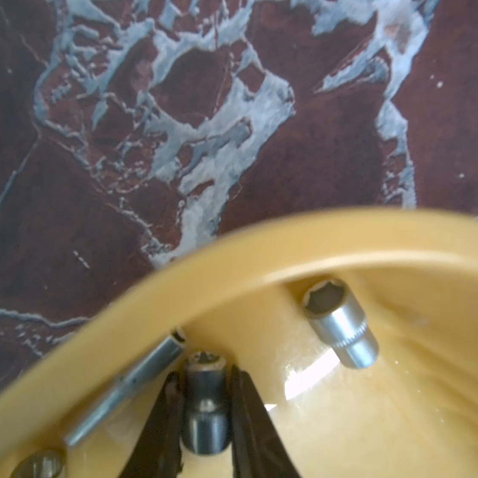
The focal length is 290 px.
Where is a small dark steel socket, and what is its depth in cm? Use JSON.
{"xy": [204, 410], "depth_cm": 8.4}
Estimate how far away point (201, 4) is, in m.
0.092
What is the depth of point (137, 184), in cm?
9.6
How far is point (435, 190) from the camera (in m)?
0.097
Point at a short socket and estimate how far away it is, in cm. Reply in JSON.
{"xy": [342, 328], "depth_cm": 8.2}
